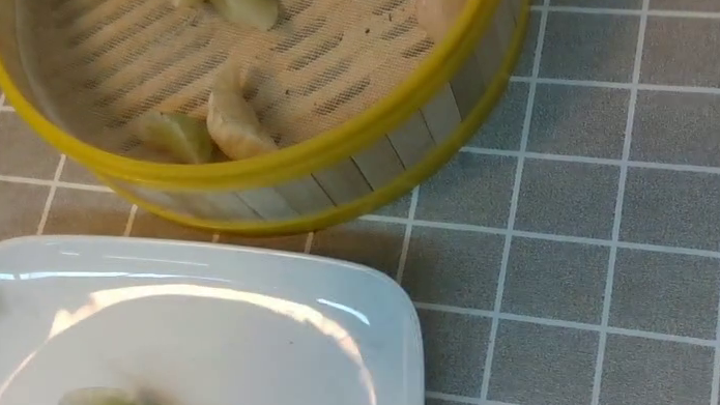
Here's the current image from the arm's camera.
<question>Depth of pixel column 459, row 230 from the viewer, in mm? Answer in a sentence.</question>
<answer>From the lens, pixel column 459, row 230 is about 438mm away.</answer>
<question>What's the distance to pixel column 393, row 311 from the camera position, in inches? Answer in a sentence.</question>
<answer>The range from the camera to pixel column 393, row 311 is 16.2in.</answer>
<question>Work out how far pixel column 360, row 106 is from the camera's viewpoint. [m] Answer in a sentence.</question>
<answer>The depth of pixel column 360, row 106 is 0.446m.</answer>
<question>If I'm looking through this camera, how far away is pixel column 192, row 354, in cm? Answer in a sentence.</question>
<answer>The range from the camera to pixel column 192, row 354 is 44.9cm.</answer>
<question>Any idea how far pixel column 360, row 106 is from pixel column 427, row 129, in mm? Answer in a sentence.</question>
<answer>Pixel column 427, row 129 lies at a distance from pixel column 360, row 106 of about 42mm.</answer>
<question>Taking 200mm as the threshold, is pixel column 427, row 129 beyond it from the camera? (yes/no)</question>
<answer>Yes.</answer>
